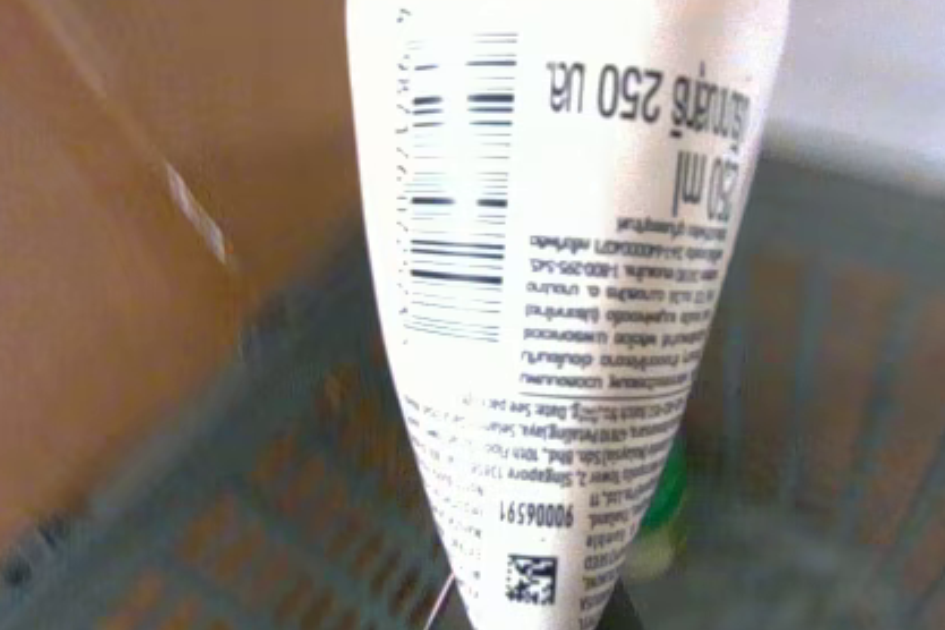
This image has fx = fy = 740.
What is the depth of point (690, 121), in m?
0.07
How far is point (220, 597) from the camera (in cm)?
29.4
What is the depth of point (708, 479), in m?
0.45
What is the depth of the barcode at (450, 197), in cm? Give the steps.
Actual span ≈ 2.7 cm
Edges: (443, 336), (459, 38)
Span in the image = sqrt((459 - 443)^2 + (336 - 38)^2) = 298 px
Depth = focal length * actual span / span in the image = 740 * 2.7 / 298 = 6.7 cm
